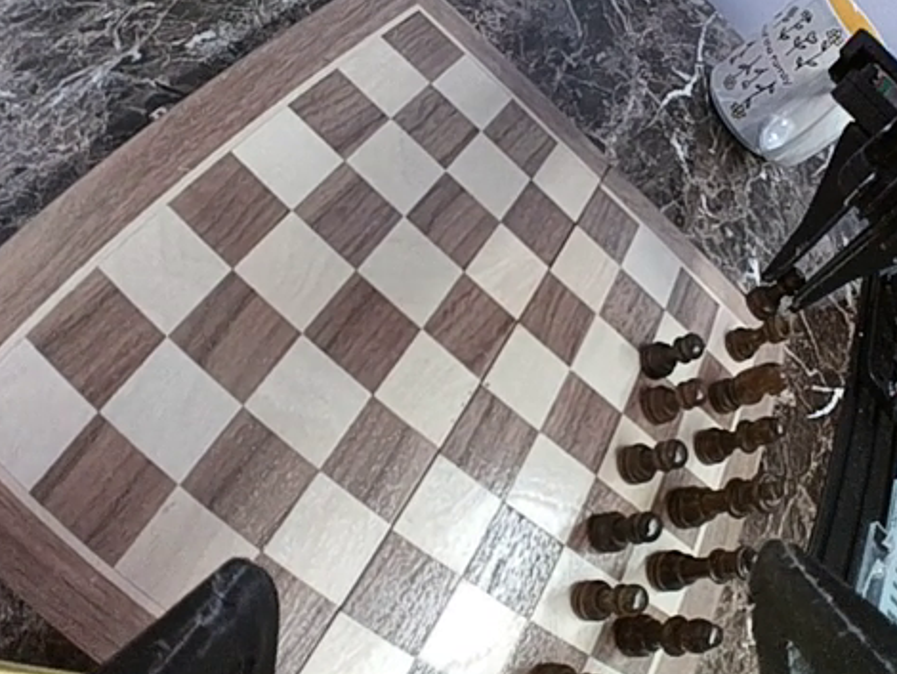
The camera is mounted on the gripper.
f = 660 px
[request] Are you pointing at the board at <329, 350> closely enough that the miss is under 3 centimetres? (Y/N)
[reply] N
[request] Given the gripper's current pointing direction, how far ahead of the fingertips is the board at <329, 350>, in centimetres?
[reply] 10.6
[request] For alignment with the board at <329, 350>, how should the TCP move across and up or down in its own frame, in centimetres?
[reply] left: 5.7, then down: 2.4
